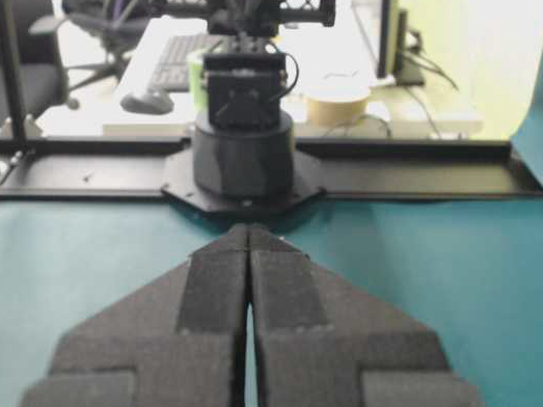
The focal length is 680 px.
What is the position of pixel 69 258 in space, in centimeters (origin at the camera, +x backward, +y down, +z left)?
(-50.1, 4.1, 15.2)

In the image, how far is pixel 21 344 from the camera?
0.414m

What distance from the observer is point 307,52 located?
1.086 m

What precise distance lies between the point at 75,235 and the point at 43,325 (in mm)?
114

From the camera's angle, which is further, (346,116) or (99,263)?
(346,116)

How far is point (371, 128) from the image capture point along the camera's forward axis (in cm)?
82.9

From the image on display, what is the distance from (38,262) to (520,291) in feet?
1.133

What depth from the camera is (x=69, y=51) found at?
280.3cm

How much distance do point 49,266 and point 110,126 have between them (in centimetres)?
36.9

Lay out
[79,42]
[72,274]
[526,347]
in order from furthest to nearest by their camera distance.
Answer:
[79,42] > [72,274] > [526,347]

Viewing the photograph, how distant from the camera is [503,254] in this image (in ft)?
1.664

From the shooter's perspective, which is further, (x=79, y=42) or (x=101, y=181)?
(x=79, y=42)

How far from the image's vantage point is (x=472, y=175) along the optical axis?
24.96 inches

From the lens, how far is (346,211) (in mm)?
561

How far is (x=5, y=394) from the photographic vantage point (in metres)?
0.376

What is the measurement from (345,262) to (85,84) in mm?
2280

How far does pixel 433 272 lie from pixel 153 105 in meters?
0.498

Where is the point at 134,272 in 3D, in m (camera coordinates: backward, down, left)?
(-0.485, 0.050, 0.099)

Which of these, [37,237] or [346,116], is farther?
[346,116]

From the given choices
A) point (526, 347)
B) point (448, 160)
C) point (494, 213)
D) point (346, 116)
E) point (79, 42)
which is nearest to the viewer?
point (526, 347)

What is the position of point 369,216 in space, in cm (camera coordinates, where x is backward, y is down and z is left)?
(-55.5, 1.1, -8.0)

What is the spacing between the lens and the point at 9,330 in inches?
16.74

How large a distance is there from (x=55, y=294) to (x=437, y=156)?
39.5 centimetres
